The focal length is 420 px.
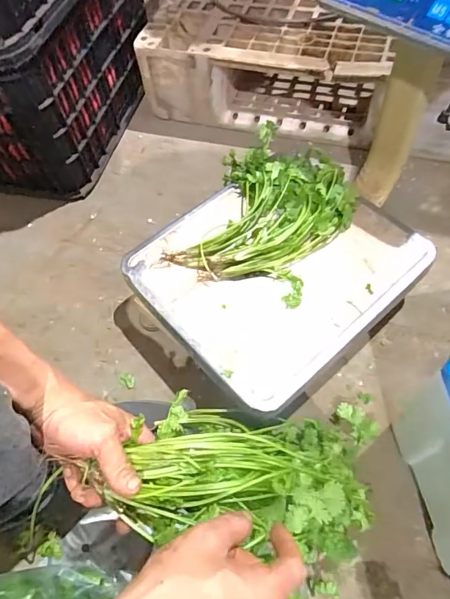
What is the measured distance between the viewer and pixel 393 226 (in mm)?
584

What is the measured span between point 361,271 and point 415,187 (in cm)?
29.9

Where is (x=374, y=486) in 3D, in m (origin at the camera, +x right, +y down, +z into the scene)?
(0.185, 0.231, 0.516)

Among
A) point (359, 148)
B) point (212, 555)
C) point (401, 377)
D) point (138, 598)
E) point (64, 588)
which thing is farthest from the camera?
point (359, 148)

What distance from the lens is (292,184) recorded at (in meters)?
0.602

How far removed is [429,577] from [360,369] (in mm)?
240

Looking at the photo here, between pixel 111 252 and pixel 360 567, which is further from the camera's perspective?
pixel 111 252

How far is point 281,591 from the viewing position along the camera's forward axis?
289mm

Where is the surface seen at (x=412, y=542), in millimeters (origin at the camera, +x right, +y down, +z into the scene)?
(209, 271, 467)

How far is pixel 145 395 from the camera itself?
0.574m

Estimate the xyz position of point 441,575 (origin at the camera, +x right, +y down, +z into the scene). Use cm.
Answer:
(23.4, 29.8, 45.1)

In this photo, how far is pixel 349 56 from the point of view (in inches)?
28.14

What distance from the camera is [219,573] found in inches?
11.03

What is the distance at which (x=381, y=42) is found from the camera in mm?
713

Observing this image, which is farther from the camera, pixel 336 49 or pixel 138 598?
pixel 336 49

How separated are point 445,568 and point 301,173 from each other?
512 millimetres

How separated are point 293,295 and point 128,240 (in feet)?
1.085

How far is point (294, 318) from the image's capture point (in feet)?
1.701

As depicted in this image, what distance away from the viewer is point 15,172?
76.5 centimetres

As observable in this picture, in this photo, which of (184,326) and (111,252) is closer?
(184,326)

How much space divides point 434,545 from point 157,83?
0.860 metres

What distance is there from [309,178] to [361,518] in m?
0.444

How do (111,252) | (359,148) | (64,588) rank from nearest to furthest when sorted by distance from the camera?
(64,588), (111,252), (359,148)
